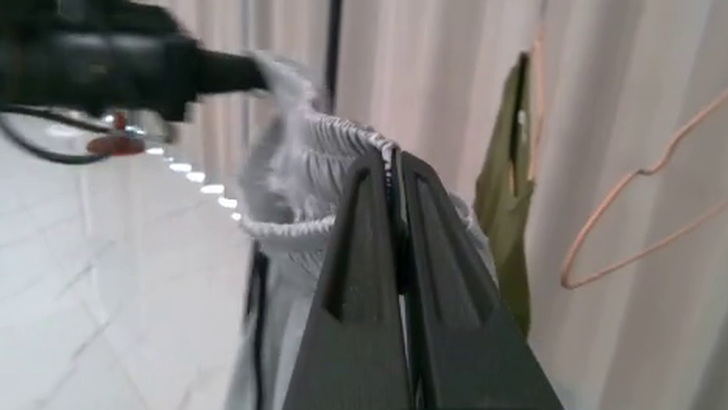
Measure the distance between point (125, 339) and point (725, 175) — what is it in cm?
160.7

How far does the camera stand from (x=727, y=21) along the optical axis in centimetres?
93.5

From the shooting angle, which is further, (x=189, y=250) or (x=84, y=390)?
(x=189, y=250)

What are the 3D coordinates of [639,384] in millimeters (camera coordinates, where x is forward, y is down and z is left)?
(1253, 432, -665)

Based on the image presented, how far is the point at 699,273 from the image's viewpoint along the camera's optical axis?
42.91 inches

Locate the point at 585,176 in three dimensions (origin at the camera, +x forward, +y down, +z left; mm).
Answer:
(1205, -68, -522)

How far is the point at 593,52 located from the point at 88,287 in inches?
68.17

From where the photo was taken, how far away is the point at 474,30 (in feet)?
4.44

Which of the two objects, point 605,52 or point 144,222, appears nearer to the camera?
point 605,52

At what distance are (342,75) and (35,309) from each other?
1.30m

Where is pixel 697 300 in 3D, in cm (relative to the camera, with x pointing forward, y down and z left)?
(110.7, 20.3, -71.4)

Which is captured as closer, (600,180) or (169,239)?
(600,180)

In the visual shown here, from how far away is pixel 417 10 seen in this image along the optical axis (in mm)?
1450

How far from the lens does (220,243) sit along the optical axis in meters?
2.08

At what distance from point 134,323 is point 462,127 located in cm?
119.3

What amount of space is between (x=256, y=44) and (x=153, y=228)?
0.90 metres

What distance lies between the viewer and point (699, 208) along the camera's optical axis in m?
1.05

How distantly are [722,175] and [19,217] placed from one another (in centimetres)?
250.1

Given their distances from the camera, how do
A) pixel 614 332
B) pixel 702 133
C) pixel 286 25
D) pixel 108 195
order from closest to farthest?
pixel 702 133 → pixel 614 332 → pixel 286 25 → pixel 108 195

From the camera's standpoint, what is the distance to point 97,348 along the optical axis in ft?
4.89

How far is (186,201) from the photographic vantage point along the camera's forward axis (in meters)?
2.40

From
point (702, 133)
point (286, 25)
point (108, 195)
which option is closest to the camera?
point (702, 133)

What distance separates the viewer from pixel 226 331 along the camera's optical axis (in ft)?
5.28
